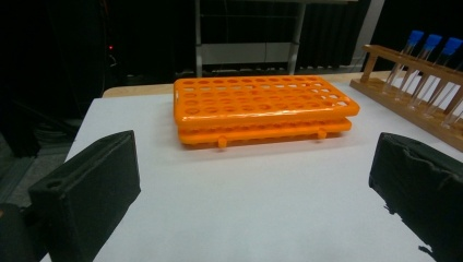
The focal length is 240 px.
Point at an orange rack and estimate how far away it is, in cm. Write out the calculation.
Position in the image: (262, 115)
Edge pixels: (174, 114), (359, 108)
Span in the image = √((359 - 174)² + (114 - 108)²) = 185 px
Real span ≈ 24.2 cm
Depth = focal length · real span / span in the image = 240 · 24.2 / 185 = 31.4 cm
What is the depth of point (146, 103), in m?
0.404
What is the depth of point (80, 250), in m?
0.059
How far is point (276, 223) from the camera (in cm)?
21.5
